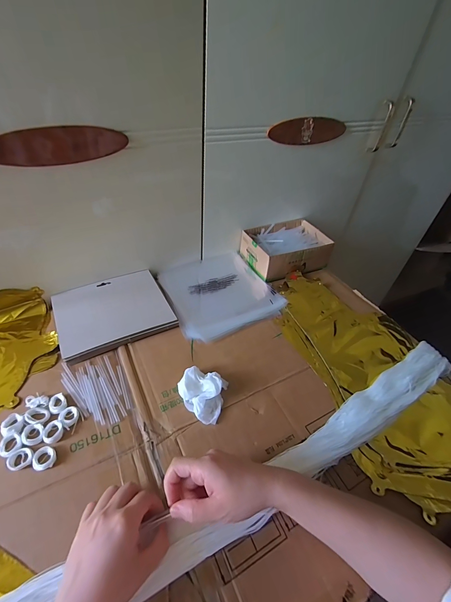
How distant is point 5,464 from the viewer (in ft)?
1.150

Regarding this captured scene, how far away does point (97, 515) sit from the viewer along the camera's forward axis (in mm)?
281

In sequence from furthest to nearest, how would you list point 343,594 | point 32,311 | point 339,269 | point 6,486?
point 339,269
point 32,311
point 6,486
point 343,594

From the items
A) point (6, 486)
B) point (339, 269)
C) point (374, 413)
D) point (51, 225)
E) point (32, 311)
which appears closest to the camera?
point (6, 486)

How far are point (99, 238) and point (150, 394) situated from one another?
1.388 ft

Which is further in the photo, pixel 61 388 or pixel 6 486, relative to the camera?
pixel 61 388

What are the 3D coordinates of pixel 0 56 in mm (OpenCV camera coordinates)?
(-633, -686, 797)

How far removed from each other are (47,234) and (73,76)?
60.2 centimetres

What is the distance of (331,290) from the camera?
65.3 centimetres

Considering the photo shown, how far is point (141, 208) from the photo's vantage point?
0.691 m

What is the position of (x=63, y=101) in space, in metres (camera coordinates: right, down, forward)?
(-0.519, -0.636, 0.907)

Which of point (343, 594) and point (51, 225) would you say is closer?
point (343, 594)

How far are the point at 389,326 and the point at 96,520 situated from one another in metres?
0.578

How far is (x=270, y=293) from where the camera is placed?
2.024 feet

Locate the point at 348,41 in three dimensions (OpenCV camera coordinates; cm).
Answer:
(28.1, -59.3, 64.9)

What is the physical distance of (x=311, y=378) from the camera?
47.9cm

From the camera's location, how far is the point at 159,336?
0.516 metres

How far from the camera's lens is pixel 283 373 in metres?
0.483

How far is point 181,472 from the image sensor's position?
29.1 centimetres

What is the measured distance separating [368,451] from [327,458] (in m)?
0.084

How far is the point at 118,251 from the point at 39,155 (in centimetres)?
30.7

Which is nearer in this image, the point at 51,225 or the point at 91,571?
the point at 91,571

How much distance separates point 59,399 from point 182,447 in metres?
0.195
